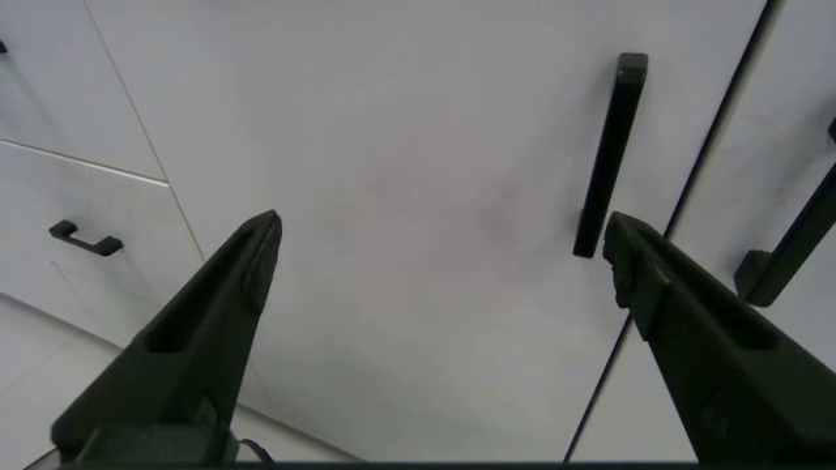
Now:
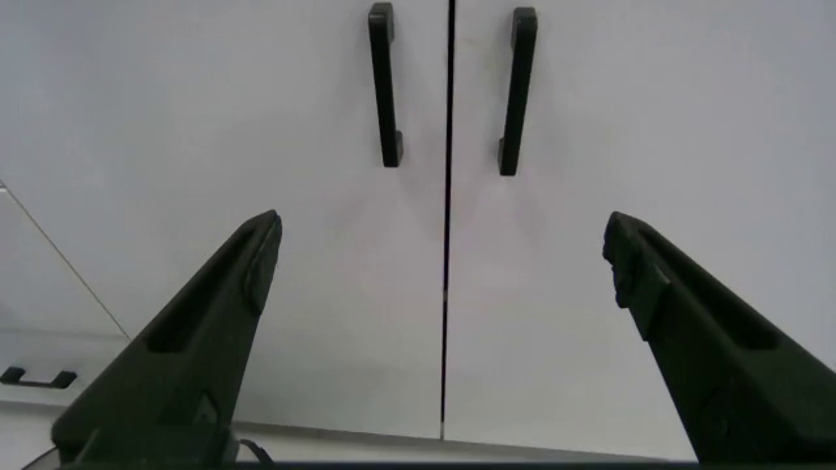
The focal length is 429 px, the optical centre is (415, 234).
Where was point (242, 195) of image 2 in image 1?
[387, 237]
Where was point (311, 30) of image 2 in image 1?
[527, 77]
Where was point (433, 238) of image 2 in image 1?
[601, 335]
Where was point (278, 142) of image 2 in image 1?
[445, 193]
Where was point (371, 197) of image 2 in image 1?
[538, 274]
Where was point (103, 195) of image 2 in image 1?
[249, 207]
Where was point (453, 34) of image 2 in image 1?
[724, 106]
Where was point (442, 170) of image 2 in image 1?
hidden
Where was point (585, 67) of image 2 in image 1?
out of view
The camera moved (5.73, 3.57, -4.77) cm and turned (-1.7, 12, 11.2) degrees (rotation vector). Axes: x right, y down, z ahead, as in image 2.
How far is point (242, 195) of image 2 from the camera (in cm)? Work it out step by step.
Same point in image 1: (387, 237)
Lens distortion: small
With the camera's turn undone = (387, 237) rotated by (1.7, -12, -11.2) degrees = (295, 239)
Disparity in x = 295 - 242 = 53 px
Pixels from centre = 295 - 415 = -120 px
Depth = (focal length × move right - pixels from centre × move ahead) / disparity = (429 × 5.73 - (-120) × (-4.77)) / 53 = (2458.17 - 572.4) / 53 = 1885.77 / 53 = 35.6 cm
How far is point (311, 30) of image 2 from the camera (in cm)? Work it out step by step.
Same point in image 1: (527, 77)
Lens distortion: small
With the camera's turn undone = (527, 77) rotated by (1.7, -12, -11.2) degrees = (403, 57)
Disparity in x = 403 - 311 = 92 px
Pixels from centre = 403 - 415 = -12 px
Depth = (focal length × move right - pixels from centre × move ahead) / disparity = (429 × 5.73 - (-12) × (-4.77)) / 92 = (2458.17 - 57.24) / 92 = 2400.93 / 92 = 26.1 cm
